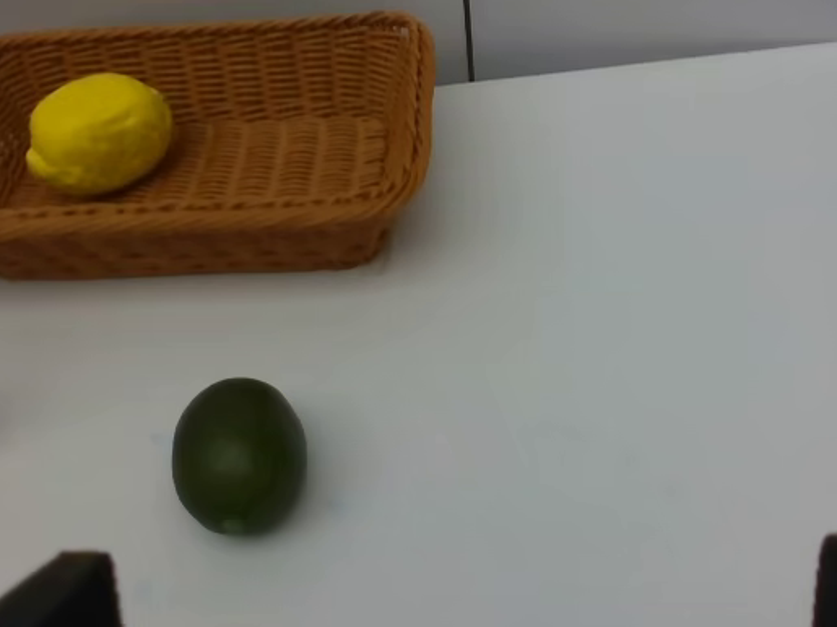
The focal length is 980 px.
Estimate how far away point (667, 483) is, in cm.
43.6
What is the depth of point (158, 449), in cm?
47.7
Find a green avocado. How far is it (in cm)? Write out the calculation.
Pixel: (241, 452)
Endpoints: (238, 379), (238, 535)
Span in pixels = 535 − 379 = 156 px
Actual span ≈ 7.0 cm
Depth = focal length × actual span / span in pixels = 980 × 7.0 / 156 = 44.0 cm
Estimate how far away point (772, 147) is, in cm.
59.1
